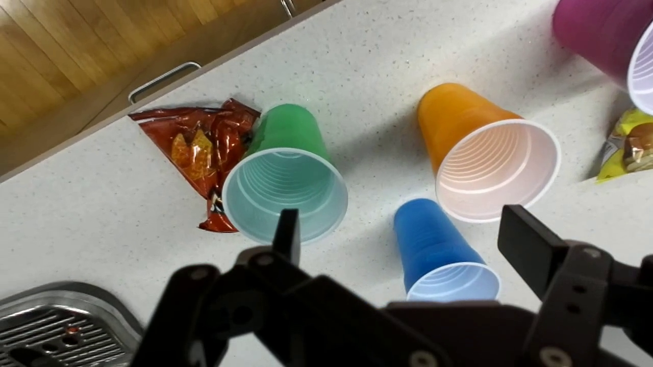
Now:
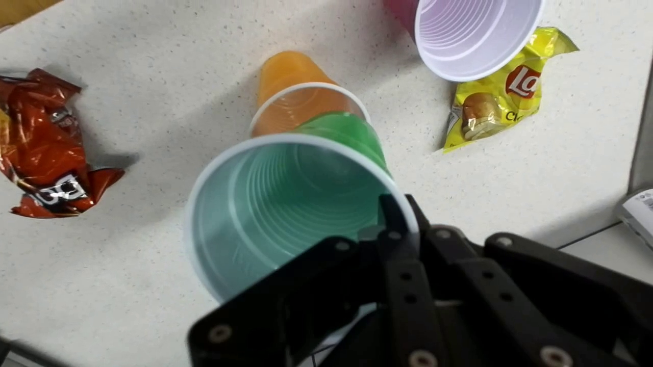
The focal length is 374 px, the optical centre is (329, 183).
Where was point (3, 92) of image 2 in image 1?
[206, 121]
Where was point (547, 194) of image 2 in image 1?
out of view
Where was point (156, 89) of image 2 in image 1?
[322, 120]
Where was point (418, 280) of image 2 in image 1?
on the gripper
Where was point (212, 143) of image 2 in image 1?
[361, 169]
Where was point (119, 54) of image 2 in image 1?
[296, 89]
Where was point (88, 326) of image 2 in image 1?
hidden
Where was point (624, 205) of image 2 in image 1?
out of view
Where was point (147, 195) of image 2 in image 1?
hidden
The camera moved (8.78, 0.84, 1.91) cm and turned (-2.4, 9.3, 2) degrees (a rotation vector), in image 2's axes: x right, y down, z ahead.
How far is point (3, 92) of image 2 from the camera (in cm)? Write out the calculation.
In image 1: (206, 121)
Lens distortion: small
With the camera's turn undone = (206, 121) rotated by (2.4, -9.3, -2) degrees = (130, 105)
Parallax in x = 130 - 3 = 127 px
Pixels from centre = 130 - 329 = -199 px
Depth = (focal length * move right - pixels from centre * move ahead) / parallax = (374 * 8.78 - (-199) * 1.91) / 127 = (3283.72 - (-380.09)) / 127 = 3663.81 / 127 = 28.8 cm
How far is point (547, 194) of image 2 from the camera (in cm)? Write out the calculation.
In image 1: out of view, so can't triangulate
Estimated depth: about 54.0 cm
